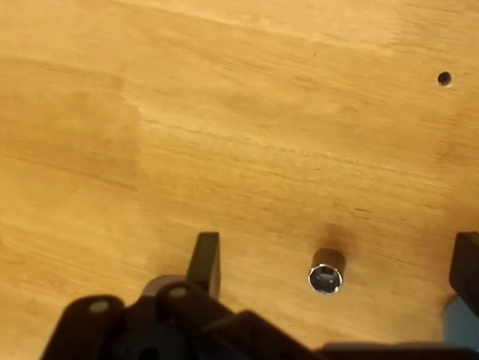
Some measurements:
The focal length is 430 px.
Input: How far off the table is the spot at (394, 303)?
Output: 0 mm
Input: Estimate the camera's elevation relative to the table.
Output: 329 mm
